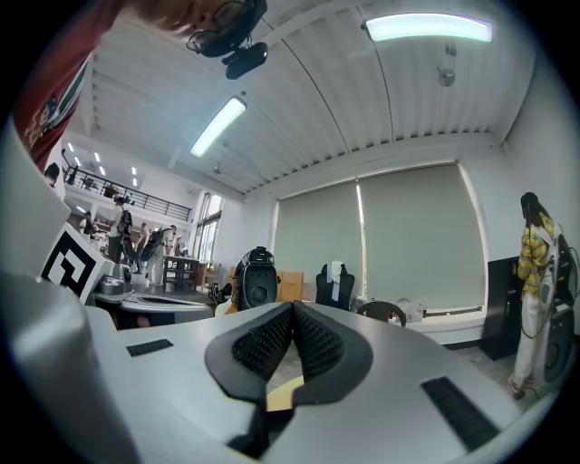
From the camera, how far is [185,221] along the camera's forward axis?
6.39 meters

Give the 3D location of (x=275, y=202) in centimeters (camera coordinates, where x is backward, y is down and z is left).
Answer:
(-337.4, -79.7, 45.4)

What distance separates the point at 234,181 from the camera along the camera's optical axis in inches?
130.34

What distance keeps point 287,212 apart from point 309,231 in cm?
78.5

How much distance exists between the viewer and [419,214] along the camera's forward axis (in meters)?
1.67

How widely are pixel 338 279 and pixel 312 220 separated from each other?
135.5 cm

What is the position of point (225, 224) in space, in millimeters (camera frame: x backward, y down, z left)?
(-4365, -340, 2297)

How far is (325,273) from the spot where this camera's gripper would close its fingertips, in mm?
1966

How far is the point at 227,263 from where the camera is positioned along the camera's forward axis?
3781mm

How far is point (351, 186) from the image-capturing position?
2.44 metres

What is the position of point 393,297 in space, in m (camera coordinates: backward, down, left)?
(-1.667, 0.938, -1.488)

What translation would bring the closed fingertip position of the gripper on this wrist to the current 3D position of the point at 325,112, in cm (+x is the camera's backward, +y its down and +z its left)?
(-142.2, -175.4, -46.2)

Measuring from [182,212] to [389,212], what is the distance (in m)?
8.74

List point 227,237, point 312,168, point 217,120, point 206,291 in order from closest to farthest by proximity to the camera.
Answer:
point 217,120 < point 312,168 < point 206,291 < point 227,237

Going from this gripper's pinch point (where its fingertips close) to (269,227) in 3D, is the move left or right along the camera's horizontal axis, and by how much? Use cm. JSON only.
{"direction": "left", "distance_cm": 53.6}

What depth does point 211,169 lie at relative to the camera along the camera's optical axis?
9.056 ft

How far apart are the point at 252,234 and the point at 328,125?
2835 mm

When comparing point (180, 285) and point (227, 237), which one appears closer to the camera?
point (180, 285)

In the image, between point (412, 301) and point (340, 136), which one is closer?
point (412, 301)

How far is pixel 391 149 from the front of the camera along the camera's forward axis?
1.80 m

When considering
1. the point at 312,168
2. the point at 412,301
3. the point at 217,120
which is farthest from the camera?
the point at 312,168

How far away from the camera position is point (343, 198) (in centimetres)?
249.0

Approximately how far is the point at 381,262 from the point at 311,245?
4.208ft

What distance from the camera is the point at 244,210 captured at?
3.87m

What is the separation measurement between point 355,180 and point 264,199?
2.21 m

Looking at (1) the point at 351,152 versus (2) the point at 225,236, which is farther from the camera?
(2) the point at 225,236

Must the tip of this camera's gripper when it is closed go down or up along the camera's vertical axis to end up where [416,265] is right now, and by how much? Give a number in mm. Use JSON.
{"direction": "down", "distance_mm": 406}
